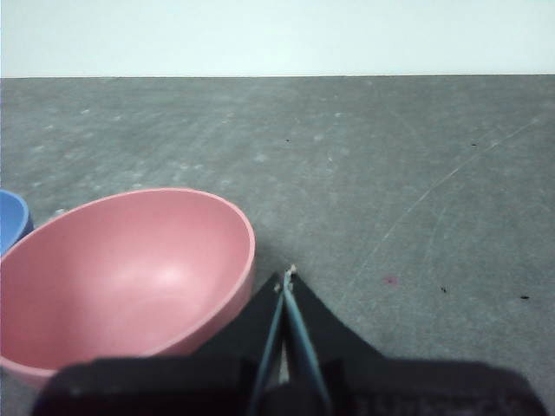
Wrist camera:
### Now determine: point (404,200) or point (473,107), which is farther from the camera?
Point (473,107)

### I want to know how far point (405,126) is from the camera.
52.3 centimeters

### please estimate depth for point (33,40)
82.3 centimeters

